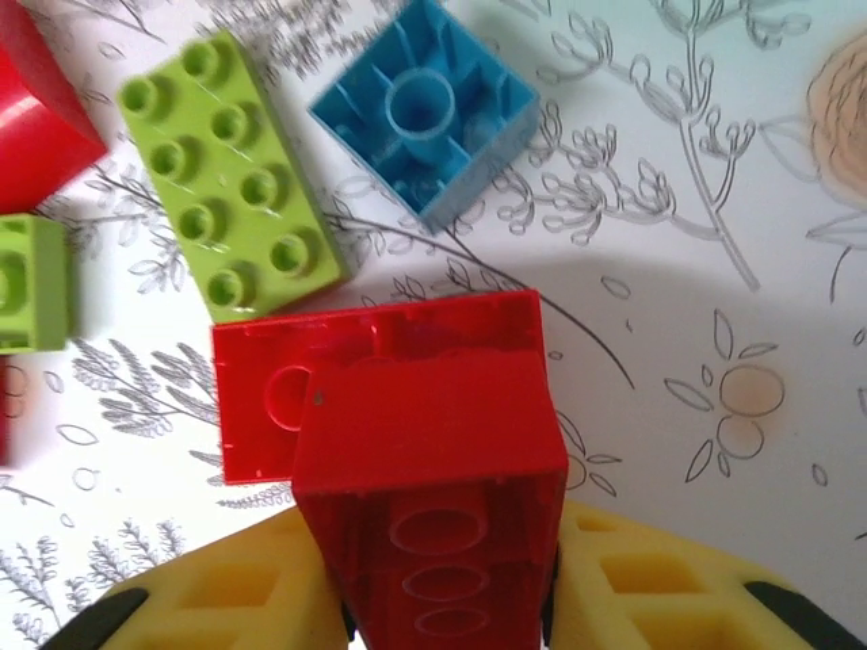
Prompt: For the green brick at pixel (x=230, y=176), is its width over 5 centimetres? Yes or no?
Response: no

Prompt: How much length does the green brick at pixel (x=230, y=176) have?
Response: 6.2 centimetres

Prompt: Is the blue brick at pixel (x=427, y=102) nearer the camera than the red lego, or is it the reverse?
Response: the red lego

Prompt: distance camera the green brick at pixel (x=230, y=176)
Response: 11.7 centimetres

